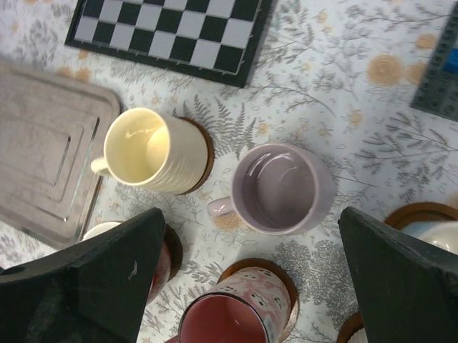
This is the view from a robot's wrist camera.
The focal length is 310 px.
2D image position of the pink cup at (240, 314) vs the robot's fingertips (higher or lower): lower
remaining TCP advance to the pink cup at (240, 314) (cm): 2.0
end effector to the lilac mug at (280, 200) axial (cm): 14.4
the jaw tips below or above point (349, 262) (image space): above
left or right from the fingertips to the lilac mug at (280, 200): right
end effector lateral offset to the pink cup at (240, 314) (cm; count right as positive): -1.3
